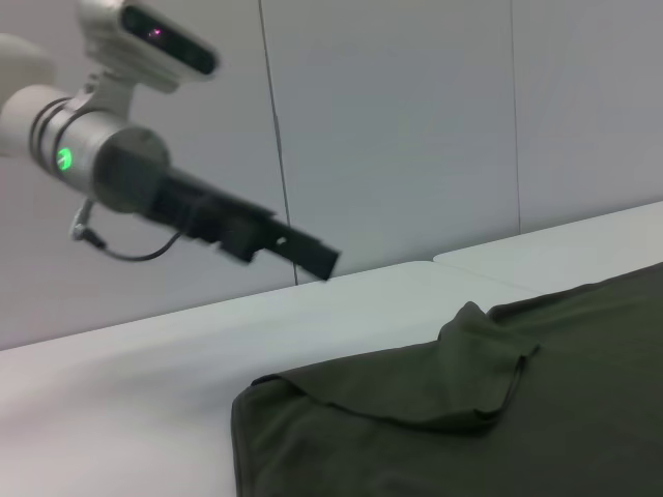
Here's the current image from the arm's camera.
Operator: farther from camera: the point at 501,457 or the point at 442,378?
Robot: the point at 442,378
Operator: Estimate the distance between the camera and the point at 519,268. Report lengths in centimetres. No need to be exact. Say it as you would aloud.
Robot: eighty-two centimetres
Operator: Say how far the point at 519,268 is from the point at 501,457. Report lengths in centimetres. No need to be exact. Say it as you would aloud.
Robot: forty-six centimetres
Operator: If I'm looking through this camera, how far away is the point at 375,414, in centimetres? No need to be exact. Say it as you would aloud.
Robot: forty-six centimetres
Operator: Of the point at 91,62 and the point at 391,473, which is a longer way from the camera?
Robot: the point at 91,62
Operator: How far away does the point at 492,72 sit from the point where this was shot, in centimetres? No need to be exact. Say it as you would aloud.
Robot: ninety-five centimetres
Operator: Find the distance between the point at 492,72 and the point at 375,414. Report lengths in centimetres. No need to be exact. Say it as you would aloud.
Robot: sixty-six centimetres
